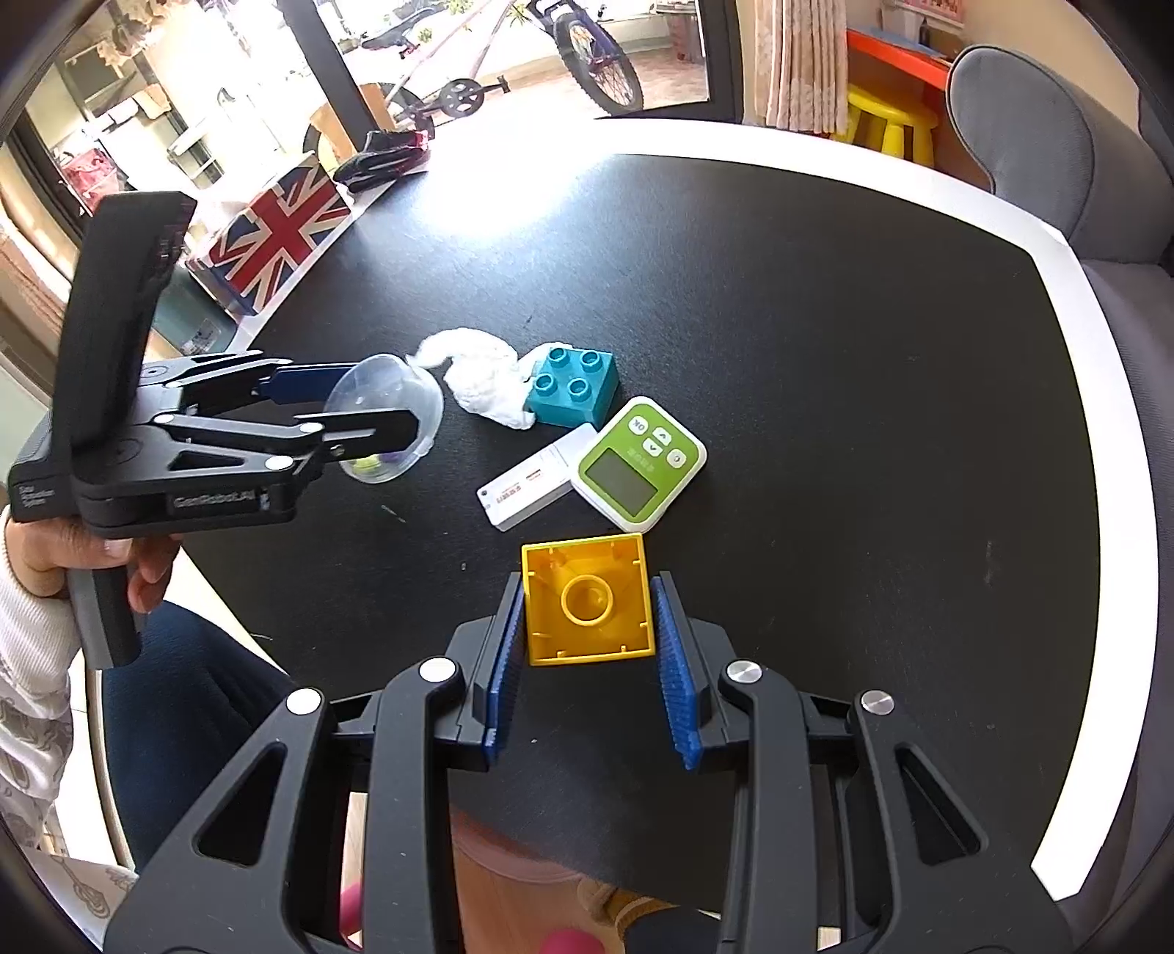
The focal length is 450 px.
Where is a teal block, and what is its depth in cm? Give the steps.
Position in the image: (572, 389)
Endpoints: (565, 426), (581, 350)
Size in the image = √((581 − 565)² + (426 − 350)²) = 78 px
Real size ≈ 3.4 cm
Distance = focal length × real size ÷ size in the image = 450 × 3.4 ÷ 78 = 19.6 cm
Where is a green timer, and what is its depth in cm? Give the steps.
Position in the image: (642, 461)
Endpoints: (600, 511), (674, 420)
Size in the image = √((674 − 600)² + (511 − 420)²) = 117 px
Real size ≈ 4.7 cm
Distance = focal length × real size ÷ size in the image = 450 × 4.7 ÷ 117 = 18.1 cm
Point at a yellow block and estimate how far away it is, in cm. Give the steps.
Position in the image: (588, 607)
Endpoints: (581, 540), (592, 661)
Size in the image = √((592 − 581)² + (661 − 540)²) = 121 px
Real size ≈ 3.1 cm
Distance = focal length × real size ÷ size in the image = 450 × 3.1 ÷ 121 = 11.5 cm
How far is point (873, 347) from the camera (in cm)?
18.8
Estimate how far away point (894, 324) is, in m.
0.191
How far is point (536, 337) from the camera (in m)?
0.234
